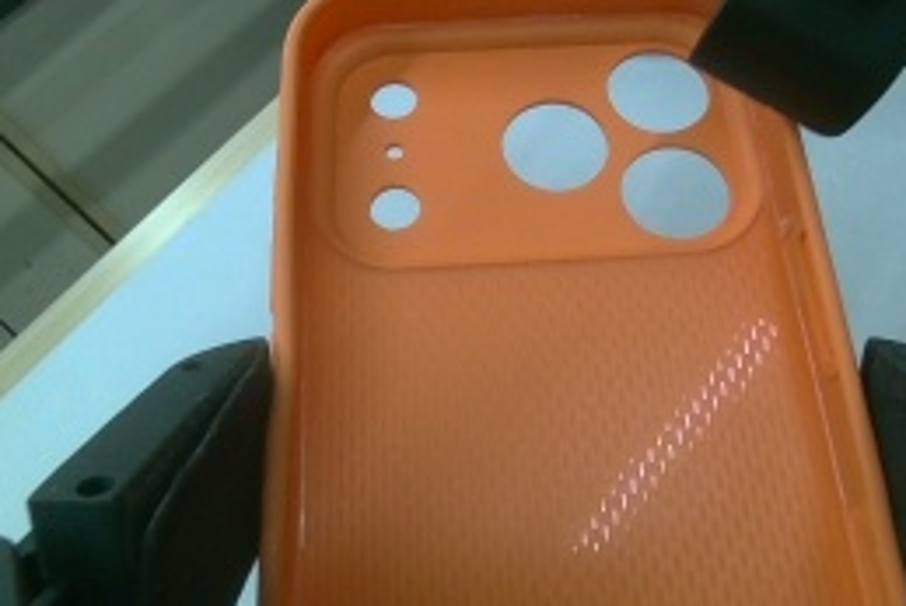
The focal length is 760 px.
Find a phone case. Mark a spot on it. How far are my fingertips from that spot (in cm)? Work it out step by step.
Where the fingertips would meet: pixel (560, 380), depth ≈ 11.2 cm
Phone case: pixel (585, 569), depth ≈ 8.2 cm
Forward = object depth − fingertip depth = 8.2 − 11.2 = -3.0 cm
Right of the fingertips ≈ 0.0 cm
Down from the fingertips ≈ 1.9 cm
Total distance = √(forward² + right² + down²) = √((-3.0)² + 0.0² + 1.9²) = 3.6 cm
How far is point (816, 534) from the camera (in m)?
0.083
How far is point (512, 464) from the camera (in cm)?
8.6
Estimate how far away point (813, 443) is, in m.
0.087
